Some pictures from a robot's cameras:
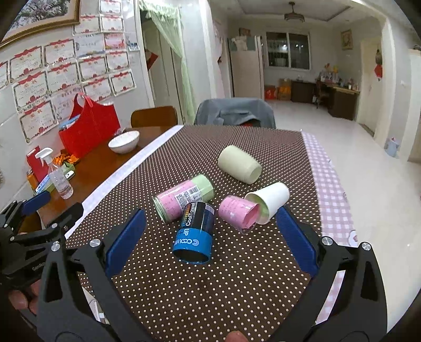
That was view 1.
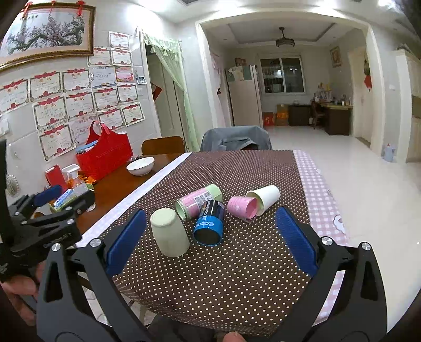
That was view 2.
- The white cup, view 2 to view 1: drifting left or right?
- Right.
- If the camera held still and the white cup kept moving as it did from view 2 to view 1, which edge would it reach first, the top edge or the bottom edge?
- The top edge.
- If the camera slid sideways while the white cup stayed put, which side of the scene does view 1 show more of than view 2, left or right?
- Left.
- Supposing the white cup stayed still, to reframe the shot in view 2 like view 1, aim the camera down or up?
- Down.
